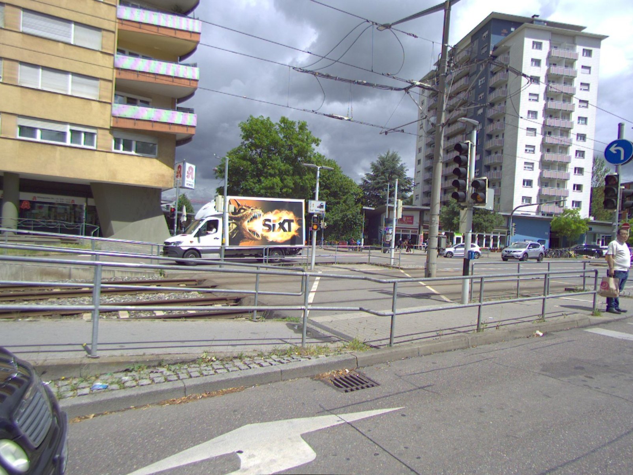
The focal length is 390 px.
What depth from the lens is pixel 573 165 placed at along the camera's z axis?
2697 inches

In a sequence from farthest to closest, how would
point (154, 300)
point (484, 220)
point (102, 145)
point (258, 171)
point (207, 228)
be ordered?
point (484, 220), point (258, 171), point (102, 145), point (207, 228), point (154, 300)

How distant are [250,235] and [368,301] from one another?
36.8 ft

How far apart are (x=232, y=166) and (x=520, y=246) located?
24687 mm

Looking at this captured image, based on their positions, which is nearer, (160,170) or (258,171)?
(160,170)

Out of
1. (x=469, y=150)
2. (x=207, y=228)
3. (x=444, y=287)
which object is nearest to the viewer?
(x=469, y=150)

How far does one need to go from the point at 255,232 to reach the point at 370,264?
5790 mm

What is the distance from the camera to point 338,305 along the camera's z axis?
322 inches

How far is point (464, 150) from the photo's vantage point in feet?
30.0

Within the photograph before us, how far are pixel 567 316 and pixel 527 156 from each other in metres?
68.5

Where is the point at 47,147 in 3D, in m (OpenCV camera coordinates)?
(-15.08, -4.84, 21.43)

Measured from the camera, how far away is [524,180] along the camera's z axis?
66921 mm

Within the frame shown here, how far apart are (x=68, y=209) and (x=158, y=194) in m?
6.13

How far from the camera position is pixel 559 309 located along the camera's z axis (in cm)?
829

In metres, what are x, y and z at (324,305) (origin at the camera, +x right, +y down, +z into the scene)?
(0.16, 1.37, 8.12)

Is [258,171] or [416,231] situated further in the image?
[416,231]

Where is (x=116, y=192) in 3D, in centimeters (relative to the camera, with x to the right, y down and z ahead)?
(-1266, -273, 2425)

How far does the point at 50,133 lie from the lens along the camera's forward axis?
71.6 feet

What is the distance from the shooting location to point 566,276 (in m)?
16.5

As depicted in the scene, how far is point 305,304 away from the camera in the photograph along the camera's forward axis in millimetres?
8070

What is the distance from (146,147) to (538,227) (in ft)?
198

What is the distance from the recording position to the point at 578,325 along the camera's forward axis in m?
7.00

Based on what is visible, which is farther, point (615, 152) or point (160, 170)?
point (160, 170)
